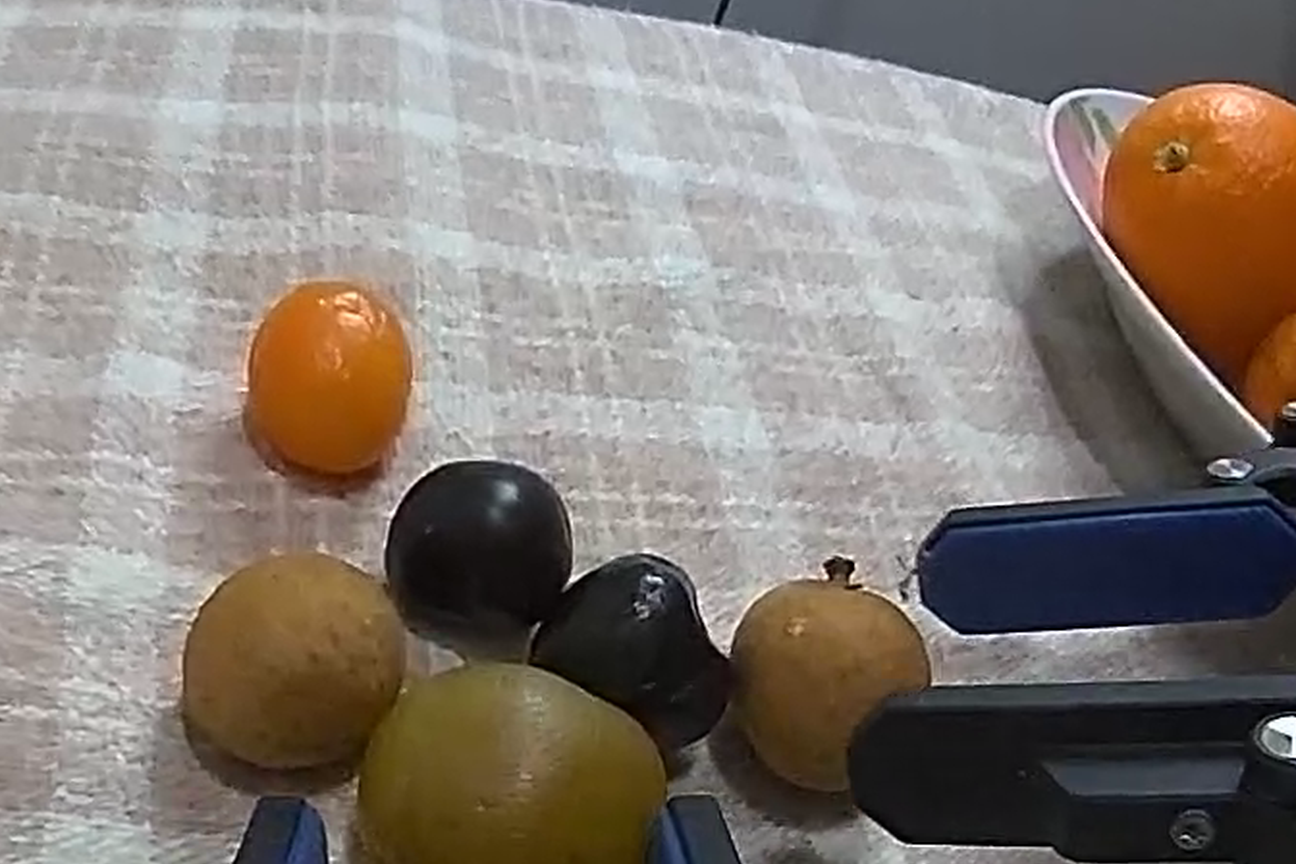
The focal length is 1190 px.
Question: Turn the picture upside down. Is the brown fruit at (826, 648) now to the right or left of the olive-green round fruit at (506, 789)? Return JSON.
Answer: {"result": "left"}

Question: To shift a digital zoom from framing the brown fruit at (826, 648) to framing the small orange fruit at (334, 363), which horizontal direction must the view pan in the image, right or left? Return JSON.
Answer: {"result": "left"}

